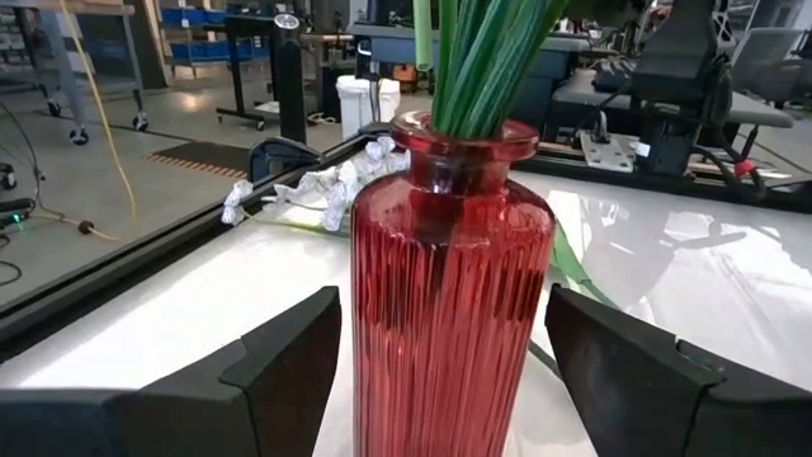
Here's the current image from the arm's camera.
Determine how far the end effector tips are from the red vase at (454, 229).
1.2 in.
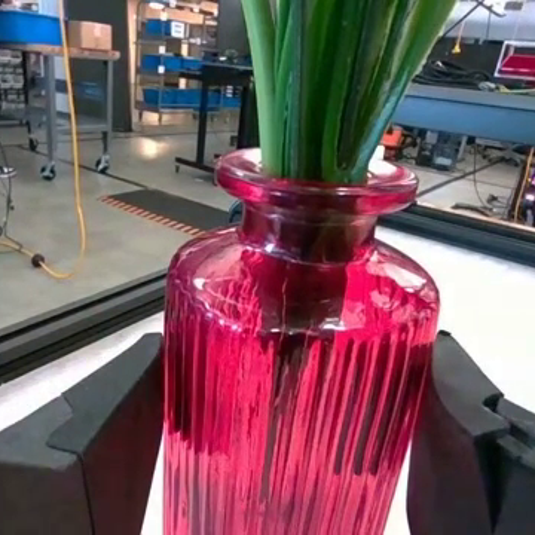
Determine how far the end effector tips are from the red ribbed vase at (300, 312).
1.1 in.
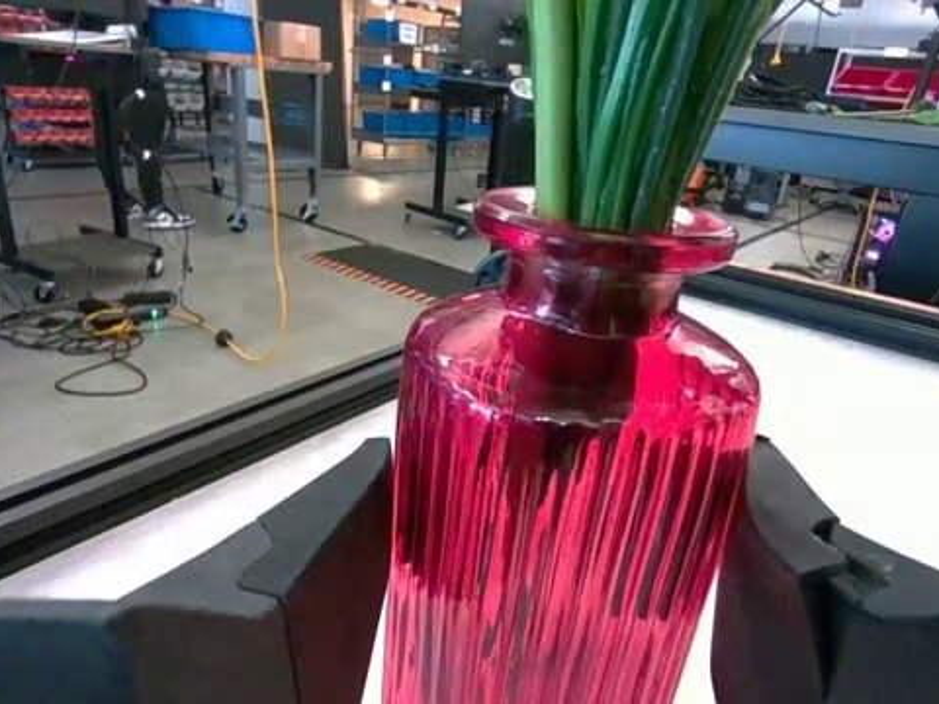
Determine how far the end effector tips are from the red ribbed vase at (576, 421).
1.2 in.
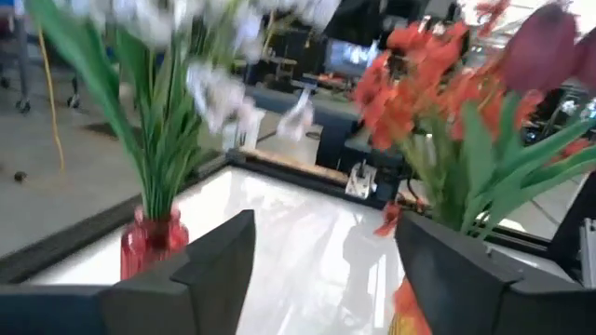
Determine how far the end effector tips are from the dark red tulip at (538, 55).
5.9 in.
